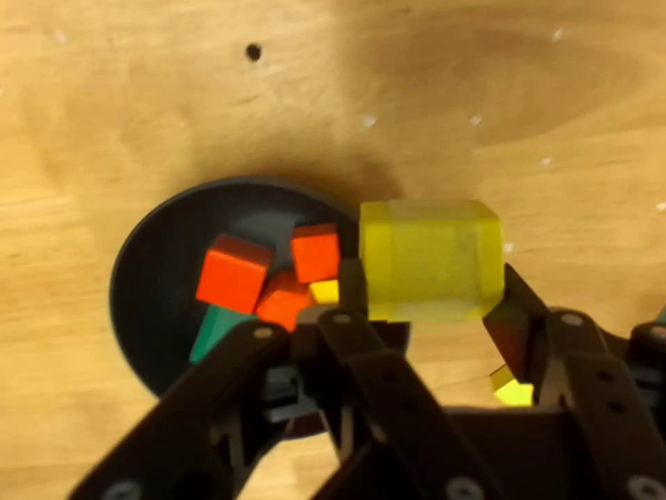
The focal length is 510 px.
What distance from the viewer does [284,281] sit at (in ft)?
1.077

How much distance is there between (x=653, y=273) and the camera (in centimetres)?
33.4

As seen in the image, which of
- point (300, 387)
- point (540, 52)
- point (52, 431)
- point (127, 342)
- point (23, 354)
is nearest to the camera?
point (300, 387)

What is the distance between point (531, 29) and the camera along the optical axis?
0.278m

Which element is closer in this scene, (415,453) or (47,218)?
(415,453)

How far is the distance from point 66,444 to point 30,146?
251mm

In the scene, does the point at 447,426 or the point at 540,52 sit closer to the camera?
the point at 447,426

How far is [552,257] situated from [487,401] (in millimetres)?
125

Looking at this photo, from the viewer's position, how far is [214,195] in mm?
300

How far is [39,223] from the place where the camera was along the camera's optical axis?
344 millimetres

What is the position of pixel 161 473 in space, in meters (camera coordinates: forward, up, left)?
(0.079, -0.034, 0.026)

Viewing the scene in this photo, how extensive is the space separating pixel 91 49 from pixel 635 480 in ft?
1.065

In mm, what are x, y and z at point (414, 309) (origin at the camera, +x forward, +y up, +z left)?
(152, -18, -24)

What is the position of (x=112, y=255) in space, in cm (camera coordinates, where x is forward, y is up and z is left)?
(35.1, -0.4, 15.1)

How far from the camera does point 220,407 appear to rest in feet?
0.306

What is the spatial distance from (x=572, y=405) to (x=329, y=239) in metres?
0.226

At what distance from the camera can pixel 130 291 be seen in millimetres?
300

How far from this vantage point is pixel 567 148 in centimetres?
30.4

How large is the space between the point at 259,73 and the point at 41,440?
354 millimetres

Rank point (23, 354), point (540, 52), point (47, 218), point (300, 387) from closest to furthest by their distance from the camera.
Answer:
point (300, 387) → point (540, 52) → point (47, 218) → point (23, 354)

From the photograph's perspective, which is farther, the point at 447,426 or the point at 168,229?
the point at 168,229

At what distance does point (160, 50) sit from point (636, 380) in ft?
0.933

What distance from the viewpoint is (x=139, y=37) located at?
0.956 ft
